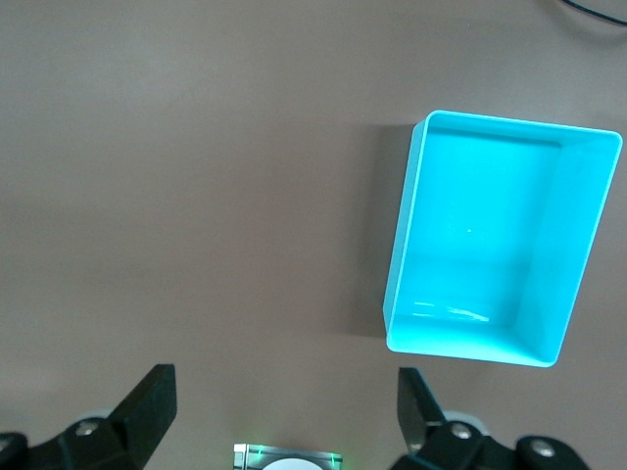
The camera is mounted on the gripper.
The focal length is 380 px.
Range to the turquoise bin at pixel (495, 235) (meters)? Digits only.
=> 0.584
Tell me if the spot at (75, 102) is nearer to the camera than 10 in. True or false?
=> false
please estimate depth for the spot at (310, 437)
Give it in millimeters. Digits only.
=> 678
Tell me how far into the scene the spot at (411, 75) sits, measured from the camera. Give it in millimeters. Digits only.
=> 528
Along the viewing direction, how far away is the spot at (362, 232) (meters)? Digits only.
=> 0.584
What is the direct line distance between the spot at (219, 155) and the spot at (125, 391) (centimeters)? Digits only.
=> 44.6
